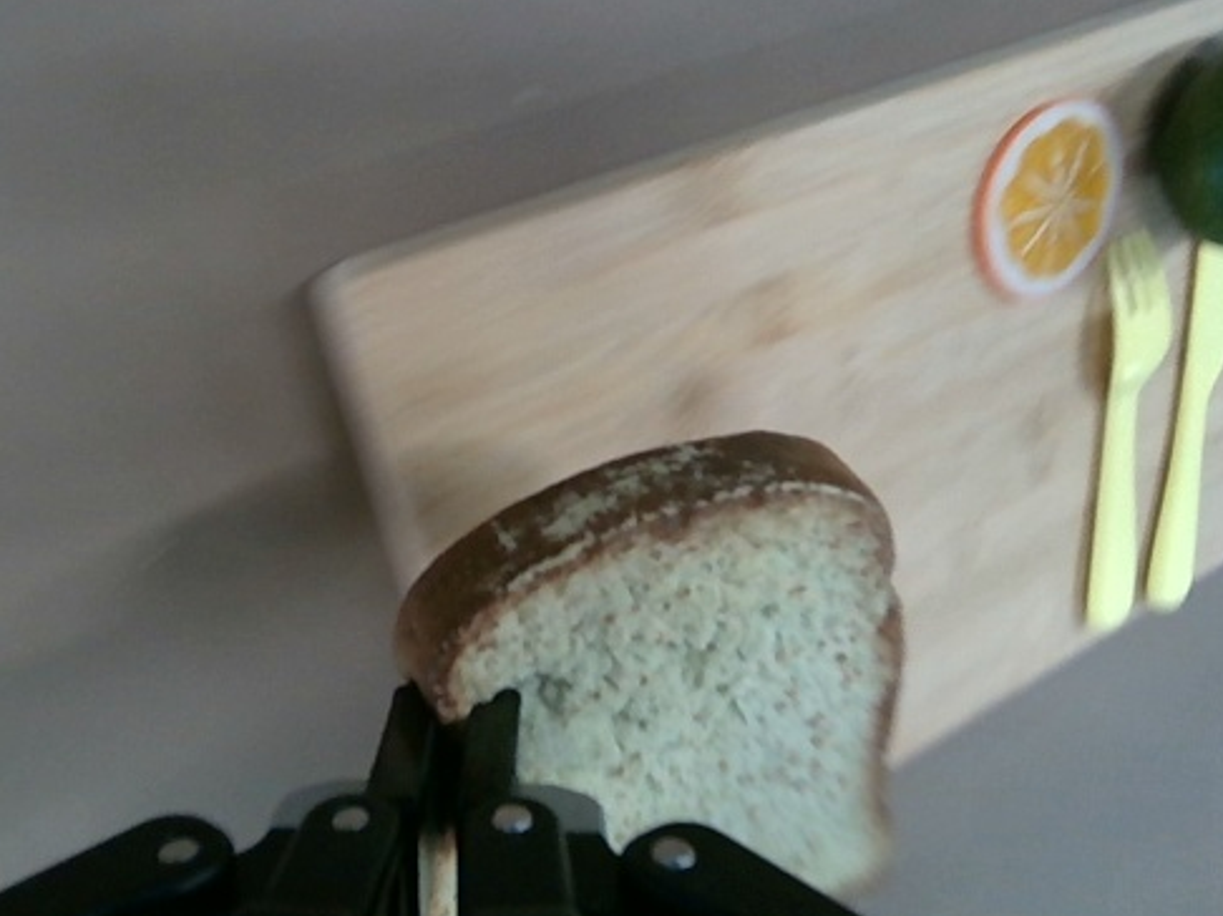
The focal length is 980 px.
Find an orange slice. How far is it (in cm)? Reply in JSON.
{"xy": [1048, 195], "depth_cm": 28.2}
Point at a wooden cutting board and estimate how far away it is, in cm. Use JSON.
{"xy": [778, 278], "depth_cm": 25.7}
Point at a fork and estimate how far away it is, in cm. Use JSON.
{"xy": [1141, 308], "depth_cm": 31.0}
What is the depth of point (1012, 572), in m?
0.35
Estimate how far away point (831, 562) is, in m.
0.17
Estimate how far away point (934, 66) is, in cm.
27.3
